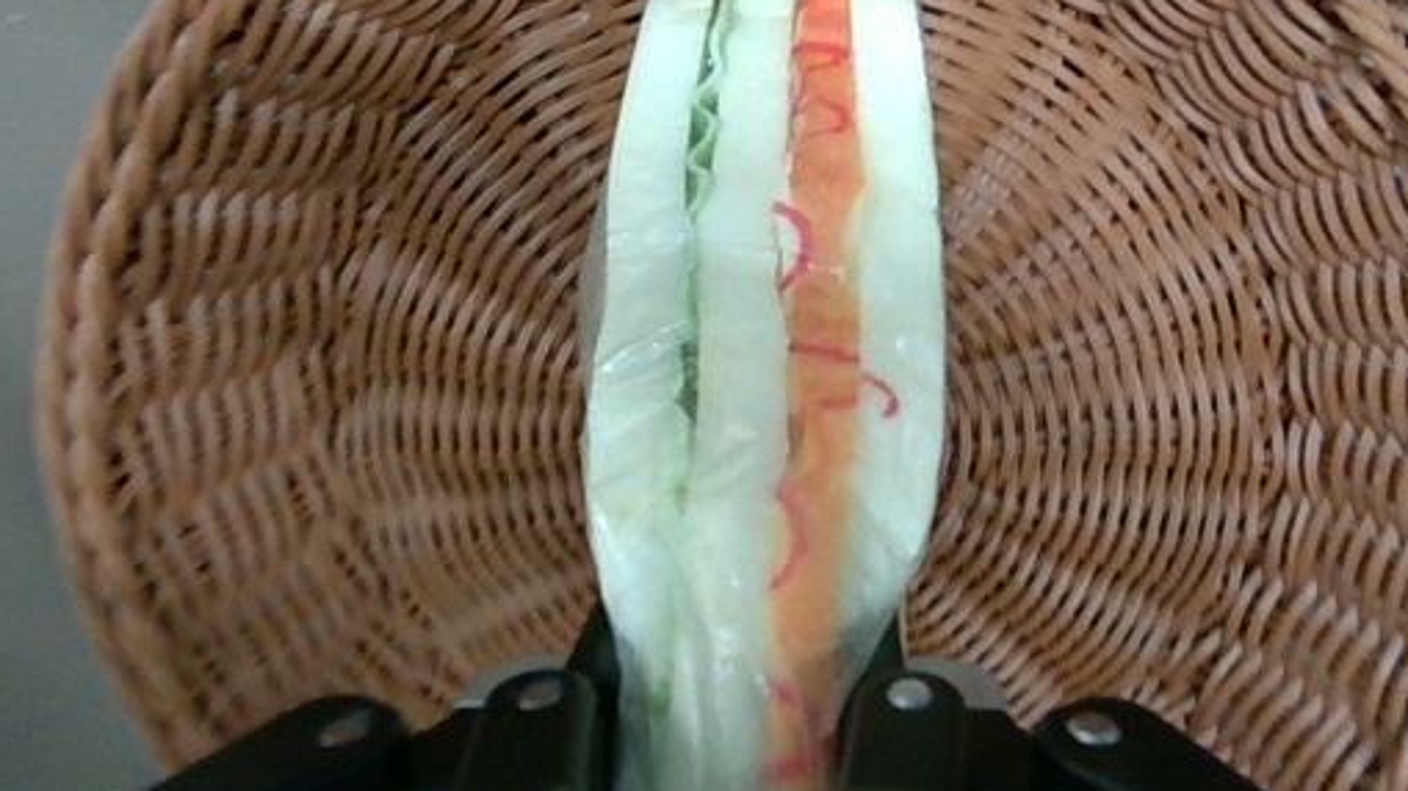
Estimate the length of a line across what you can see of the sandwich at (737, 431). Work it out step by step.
Actual span: about 4.9 cm
Edge pixels: (585, 431), (944, 431)
Span in pixels = 944 - 585 = 359 px
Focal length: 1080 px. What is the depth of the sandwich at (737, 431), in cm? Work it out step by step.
Distance = focal length * actual span / span in pixels = 1080 * 4.9 / 359 = 14.7 cm
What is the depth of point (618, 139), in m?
0.164
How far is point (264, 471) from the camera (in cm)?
24.1
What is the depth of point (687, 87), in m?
0.167
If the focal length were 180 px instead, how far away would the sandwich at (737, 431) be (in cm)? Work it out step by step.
Distance = focal length * actual span / span in pixels = 180 * 4.9 / 359 = 2.5 cm
